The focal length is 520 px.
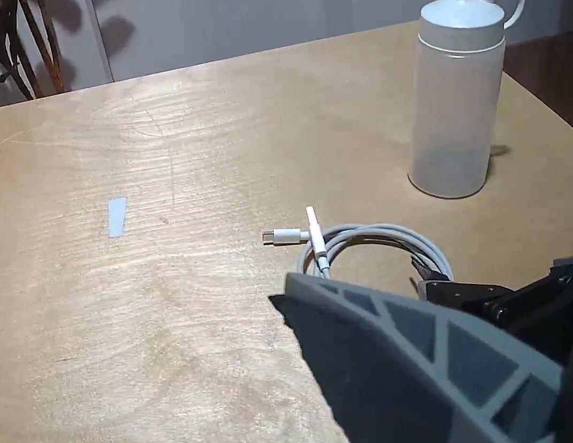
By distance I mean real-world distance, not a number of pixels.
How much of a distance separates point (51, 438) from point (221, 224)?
180mm

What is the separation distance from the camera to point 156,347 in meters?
0.31

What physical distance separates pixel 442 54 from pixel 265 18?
1592mm

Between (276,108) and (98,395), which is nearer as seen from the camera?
(98,395)

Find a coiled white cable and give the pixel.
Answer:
(374, 250)

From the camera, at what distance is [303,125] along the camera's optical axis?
46.4 centimetres

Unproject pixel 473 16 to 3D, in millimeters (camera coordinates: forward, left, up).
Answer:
(307, -110, 113)

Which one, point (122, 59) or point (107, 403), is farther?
point (122, 59)

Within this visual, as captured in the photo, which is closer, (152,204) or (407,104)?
(152,204)

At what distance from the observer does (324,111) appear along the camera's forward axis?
480 millimetres

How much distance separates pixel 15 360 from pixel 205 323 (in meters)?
0.12

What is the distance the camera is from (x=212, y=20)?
173.5 cm

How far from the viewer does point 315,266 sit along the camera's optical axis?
33.8 centimetres

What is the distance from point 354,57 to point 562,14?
200.7 cm

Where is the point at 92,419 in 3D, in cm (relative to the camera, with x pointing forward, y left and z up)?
(27.3, 9.8, -10.9)

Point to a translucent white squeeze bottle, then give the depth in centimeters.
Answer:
(456, 105), 33.9 centimeters

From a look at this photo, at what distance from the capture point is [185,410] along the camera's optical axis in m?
0.28

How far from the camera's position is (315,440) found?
268 millimetres

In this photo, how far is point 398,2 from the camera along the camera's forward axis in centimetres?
169.0
